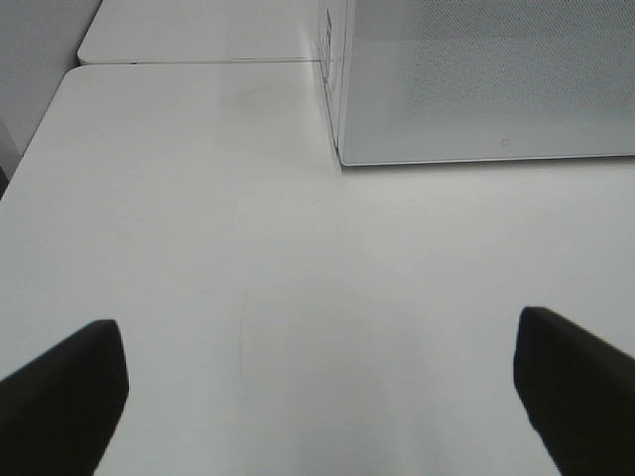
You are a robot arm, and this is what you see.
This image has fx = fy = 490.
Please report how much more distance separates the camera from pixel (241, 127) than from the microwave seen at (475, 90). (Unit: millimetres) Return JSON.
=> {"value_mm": 122}
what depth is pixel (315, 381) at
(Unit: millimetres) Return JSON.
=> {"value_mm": 380}
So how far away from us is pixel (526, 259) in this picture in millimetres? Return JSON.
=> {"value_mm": 466}
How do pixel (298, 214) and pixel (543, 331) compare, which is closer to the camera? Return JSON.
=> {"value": "pixel (543, 331)"}
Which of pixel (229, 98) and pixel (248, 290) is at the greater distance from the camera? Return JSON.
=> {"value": "pixel (229, 98)"}
